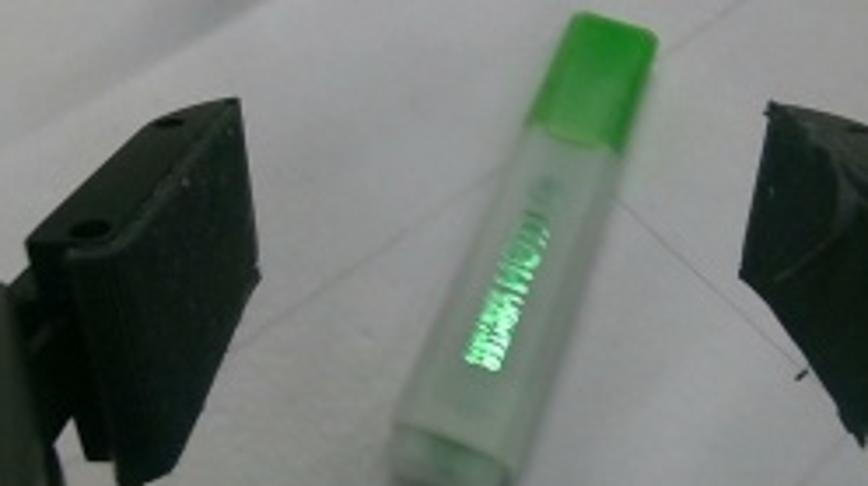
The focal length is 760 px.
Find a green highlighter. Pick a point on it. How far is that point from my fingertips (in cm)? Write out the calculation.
Where the fingertips would meet: pixel (485, 191), depth ≈ 10.8 cm
Green highlighter: pixel (523, 263), depth ≈ 15.8 cm
Forward = object depth − fingertip depth = 15.8 − 10.8 = 5.0 cm
Right of the fingertips ≈ 1.0 cm
Down from the fingertips ≈ 1.3 cm
Total distance = √(forward² + right² + down²) = √(5.0² + 1.0² + 1.3²) = 5.3 cm
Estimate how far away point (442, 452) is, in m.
0.138
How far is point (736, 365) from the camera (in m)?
0.158
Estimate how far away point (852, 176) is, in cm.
8.8
